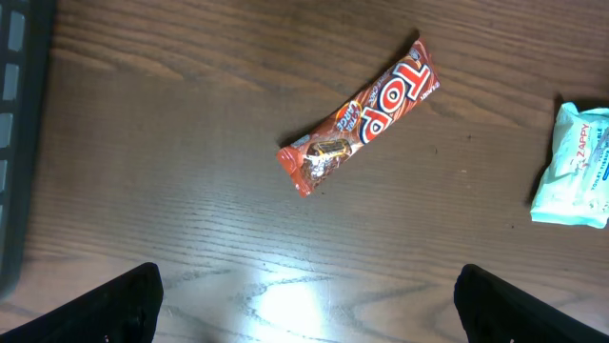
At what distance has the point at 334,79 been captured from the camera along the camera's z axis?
298mm

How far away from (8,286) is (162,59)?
0.255 metres

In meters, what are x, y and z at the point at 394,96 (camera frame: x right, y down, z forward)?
(0.079, -0.069, 0.280)

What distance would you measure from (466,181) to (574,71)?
6.29 inches

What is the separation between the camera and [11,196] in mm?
257

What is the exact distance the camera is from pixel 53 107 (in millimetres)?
277

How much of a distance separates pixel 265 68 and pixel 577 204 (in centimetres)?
35.2

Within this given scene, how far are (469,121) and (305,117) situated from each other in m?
0.170

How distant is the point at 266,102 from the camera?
0.967 ft

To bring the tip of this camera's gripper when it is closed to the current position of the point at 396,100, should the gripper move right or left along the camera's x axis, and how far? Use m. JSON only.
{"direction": "right", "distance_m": 0.082}

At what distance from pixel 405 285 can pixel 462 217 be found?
96 mm

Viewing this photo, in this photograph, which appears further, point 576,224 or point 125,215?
point 576,224

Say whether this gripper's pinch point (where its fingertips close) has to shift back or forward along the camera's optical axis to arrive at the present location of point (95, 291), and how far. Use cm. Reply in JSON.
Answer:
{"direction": "back", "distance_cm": 2.2}

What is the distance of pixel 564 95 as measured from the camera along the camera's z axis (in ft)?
1.061

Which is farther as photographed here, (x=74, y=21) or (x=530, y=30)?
(x=530, y=30)

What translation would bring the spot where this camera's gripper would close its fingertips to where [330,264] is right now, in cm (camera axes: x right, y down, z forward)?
(2.6, 6.3, 23.0)

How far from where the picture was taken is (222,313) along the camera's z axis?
1.053 feet

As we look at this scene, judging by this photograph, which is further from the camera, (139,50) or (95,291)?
(139,50)

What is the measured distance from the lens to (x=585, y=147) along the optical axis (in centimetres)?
31.6

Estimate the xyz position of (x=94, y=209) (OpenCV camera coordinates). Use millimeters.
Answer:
(-203, 35, 293)

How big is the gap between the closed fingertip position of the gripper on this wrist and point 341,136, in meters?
0.204

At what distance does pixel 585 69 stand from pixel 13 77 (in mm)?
520

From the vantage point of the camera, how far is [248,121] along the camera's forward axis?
296 millimetres

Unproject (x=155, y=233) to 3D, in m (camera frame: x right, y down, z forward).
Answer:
(-0.149, 0.061, 0.302)

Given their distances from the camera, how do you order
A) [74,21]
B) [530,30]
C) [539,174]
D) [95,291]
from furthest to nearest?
[539,174], [530,30], [74,21], [95,291]

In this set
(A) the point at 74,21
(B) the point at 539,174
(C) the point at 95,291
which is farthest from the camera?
(B) the point at 539,174

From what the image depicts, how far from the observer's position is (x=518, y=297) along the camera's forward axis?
7.0cm
